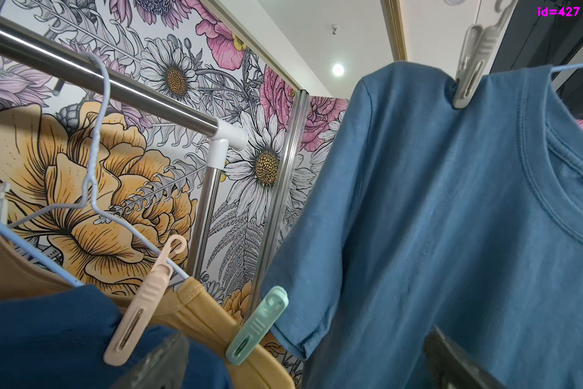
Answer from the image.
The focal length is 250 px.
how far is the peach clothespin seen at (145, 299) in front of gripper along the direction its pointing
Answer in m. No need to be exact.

0.05 meters

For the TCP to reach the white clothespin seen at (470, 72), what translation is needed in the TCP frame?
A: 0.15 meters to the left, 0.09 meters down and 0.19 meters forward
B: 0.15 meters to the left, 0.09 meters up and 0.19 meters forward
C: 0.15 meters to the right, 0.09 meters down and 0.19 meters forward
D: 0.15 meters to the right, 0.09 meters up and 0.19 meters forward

D

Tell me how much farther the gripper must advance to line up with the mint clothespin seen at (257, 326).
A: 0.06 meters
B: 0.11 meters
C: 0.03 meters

A

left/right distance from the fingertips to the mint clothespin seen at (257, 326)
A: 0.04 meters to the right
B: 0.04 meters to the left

B

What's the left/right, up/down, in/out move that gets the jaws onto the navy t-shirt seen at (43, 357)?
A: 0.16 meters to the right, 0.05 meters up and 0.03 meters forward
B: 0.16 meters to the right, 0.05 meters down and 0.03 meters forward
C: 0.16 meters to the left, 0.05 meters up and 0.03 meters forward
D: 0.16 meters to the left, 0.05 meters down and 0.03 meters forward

D

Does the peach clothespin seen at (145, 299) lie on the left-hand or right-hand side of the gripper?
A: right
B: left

B

